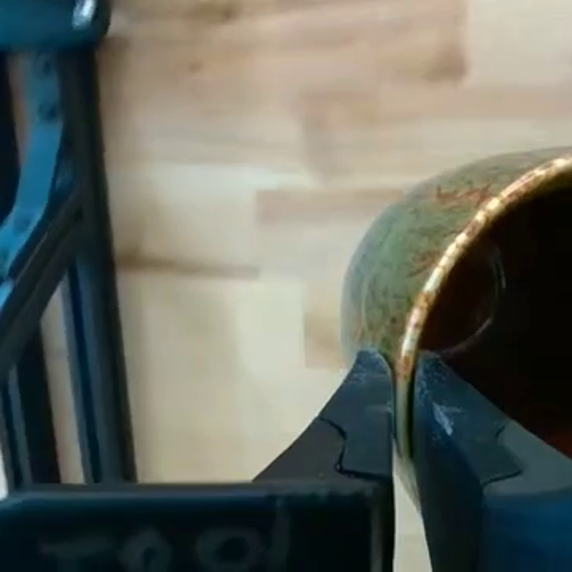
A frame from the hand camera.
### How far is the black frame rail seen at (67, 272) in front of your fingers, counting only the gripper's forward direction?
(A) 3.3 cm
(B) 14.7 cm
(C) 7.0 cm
B

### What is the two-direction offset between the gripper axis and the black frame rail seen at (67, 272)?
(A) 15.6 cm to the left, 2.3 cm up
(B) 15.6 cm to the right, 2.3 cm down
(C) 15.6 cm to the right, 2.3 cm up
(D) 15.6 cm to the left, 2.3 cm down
D

